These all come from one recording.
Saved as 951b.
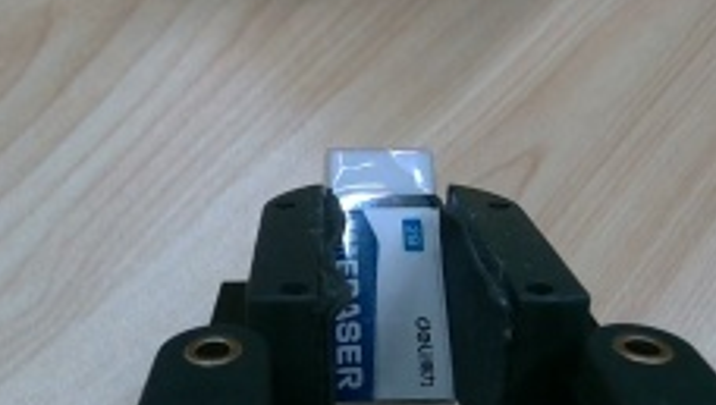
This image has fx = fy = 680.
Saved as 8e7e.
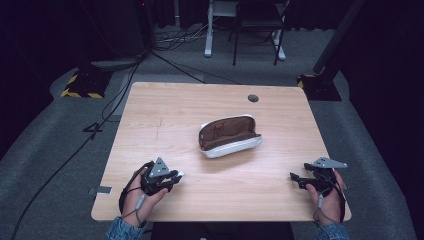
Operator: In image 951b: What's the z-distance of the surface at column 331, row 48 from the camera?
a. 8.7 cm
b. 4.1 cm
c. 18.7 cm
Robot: c. 18.7 cm
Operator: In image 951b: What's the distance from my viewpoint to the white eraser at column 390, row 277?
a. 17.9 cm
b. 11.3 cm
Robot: b. 11.3 cm
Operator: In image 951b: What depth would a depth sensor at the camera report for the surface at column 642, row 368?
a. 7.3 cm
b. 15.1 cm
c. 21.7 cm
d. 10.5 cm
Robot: a. 7.3 cm
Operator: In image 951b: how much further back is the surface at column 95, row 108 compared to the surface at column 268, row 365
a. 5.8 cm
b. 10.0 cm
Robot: b. 10.0 cm
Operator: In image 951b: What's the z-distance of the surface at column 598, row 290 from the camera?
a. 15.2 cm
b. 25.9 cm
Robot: a. 15.2 cm
